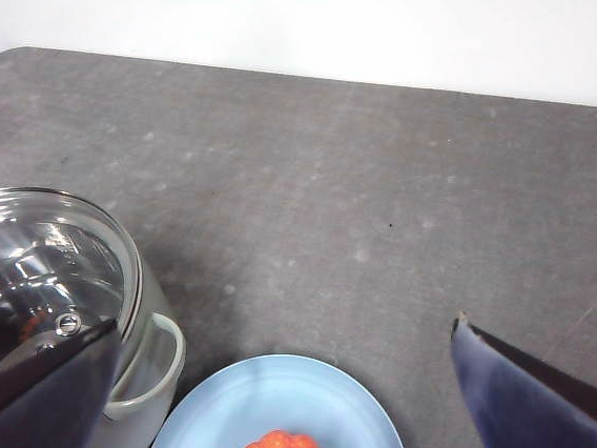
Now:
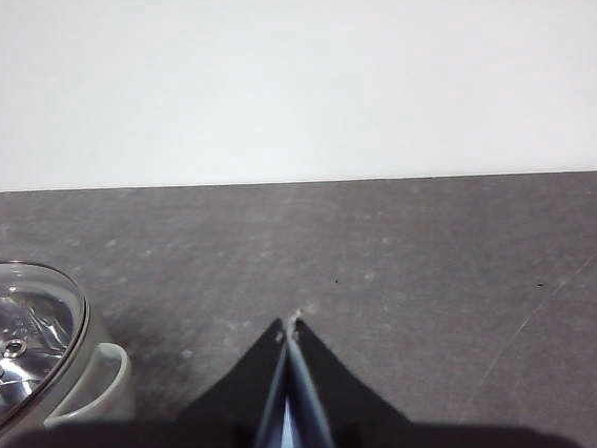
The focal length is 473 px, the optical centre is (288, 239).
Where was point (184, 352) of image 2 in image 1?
[226, 287]
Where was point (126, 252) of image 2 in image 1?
[165, 151]
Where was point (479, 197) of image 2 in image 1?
[565, 135]
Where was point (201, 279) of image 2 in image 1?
[245, 199]
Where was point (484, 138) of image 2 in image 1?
[588, 61]
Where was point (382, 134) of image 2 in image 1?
[468, 38]
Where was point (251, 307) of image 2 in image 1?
[298, 243]
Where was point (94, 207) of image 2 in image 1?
[128, 84]
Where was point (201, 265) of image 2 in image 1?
[245, 181]
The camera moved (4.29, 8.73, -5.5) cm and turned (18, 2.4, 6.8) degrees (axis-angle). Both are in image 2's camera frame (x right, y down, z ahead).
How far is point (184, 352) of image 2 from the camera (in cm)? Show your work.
Same point in image 1: (226, 287)
Lens distortion: small
Corrected for the turn = (226, 287) rotated by (-18, -2.4, -6.8) degrees = (215, 457)
Disparity in y = 457 - 352 = 105 px
Pixels from centre = 457 - 239 = 218 px
Depth = (focal length * move down - pixels from centre * move ahead) / disparity = (473 * 8.73 - 218 * (-5.5)) / 105 = (4129.29 - (-1199)) / 105 = 5328.29 / 105 = 50.7 cm
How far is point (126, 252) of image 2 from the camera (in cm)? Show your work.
Same point in image 1: (165, 151)
Lens distortion: small
Corrected for the turn = (165, 151) rotated by (-18, -2.4, -6.8) degrees = (143, 317)
Disparity in y = 317 - 252 = 65 px
Pixels from centre = 317 - 239 = 78 px
Depth = (focal length * move down - pixels from centre * move ahead) / disparity = (473 * 8.73 - 78 * (-5.5)) / 65 = (4129.29 - (-429)) / 65 = 4558.29 / 65 = 70.1 cm
